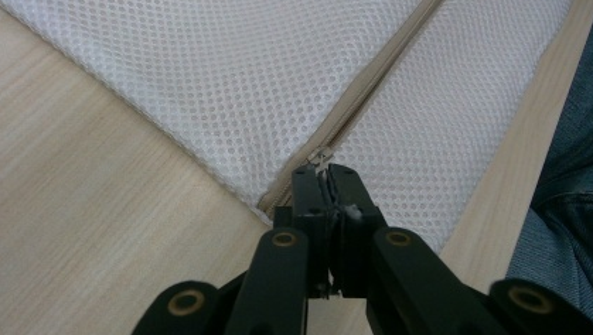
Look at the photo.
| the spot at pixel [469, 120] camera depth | 15.7 cm |
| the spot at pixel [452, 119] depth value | 15.6 cm |
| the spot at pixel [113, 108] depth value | 13.6 cm |
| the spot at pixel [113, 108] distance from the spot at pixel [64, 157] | 2.8 cm |
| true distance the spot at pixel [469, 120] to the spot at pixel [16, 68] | 21.4 cm |
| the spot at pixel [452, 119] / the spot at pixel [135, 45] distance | 15.9 cm |
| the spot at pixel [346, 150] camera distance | 13.7 cm |
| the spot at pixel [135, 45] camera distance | 14.5 cm |
